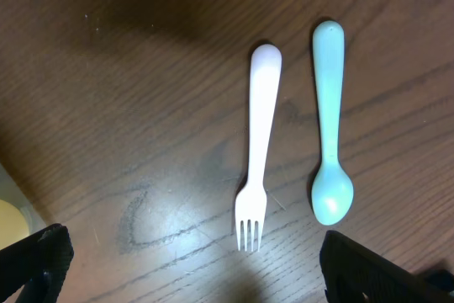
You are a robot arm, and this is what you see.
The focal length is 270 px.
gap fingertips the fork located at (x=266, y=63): 14.6 centimetres
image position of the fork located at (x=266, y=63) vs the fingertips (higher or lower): higher
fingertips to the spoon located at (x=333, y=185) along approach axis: 11.0 centimetres
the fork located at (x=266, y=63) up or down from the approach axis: up
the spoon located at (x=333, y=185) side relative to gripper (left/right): right
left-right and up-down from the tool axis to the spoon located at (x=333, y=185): right: 11.0 centimetres, then down: 4.2 centimetres
